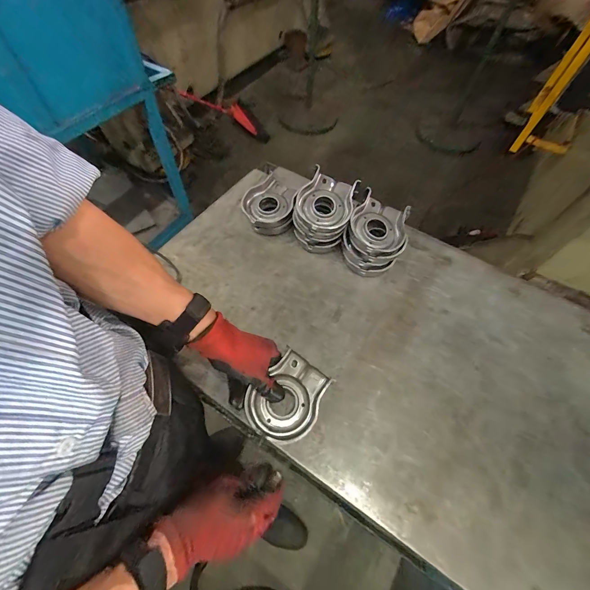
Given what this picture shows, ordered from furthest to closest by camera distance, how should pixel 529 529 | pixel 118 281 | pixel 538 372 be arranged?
pixel 538 372 > pixel 529 529 > pixel 118 281

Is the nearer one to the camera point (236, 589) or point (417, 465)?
point (417, 465)

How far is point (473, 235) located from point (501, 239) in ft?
1.117

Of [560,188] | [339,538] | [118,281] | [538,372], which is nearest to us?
[118,281]

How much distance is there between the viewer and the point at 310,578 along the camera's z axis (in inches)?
36.14

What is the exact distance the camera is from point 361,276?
56.6 cm

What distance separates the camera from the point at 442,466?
0.413 m

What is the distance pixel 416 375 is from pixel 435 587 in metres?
0.816

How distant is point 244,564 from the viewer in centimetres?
90.8

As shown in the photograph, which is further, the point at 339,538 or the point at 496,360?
the point at 339,538

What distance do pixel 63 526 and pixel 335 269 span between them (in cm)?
48.5

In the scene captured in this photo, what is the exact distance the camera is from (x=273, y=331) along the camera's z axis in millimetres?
506

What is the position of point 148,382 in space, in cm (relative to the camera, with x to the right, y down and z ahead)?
(-15.2, 9.1, 31.0)

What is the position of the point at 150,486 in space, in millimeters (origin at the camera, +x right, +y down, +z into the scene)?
(-150, 199, 311)

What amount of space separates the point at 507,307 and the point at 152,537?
63.1 cm

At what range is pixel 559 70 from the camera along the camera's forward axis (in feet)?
4.006

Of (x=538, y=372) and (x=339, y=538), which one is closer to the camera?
(x=538, y=372)

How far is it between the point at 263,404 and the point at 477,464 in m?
0.309

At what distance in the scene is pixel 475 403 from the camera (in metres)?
0.458

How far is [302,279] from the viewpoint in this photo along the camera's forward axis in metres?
0.558

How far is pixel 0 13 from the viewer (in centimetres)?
72.9

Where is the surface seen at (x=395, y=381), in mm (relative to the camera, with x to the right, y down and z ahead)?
(157, 136, 468)

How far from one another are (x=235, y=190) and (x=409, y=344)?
48.3 centimetres
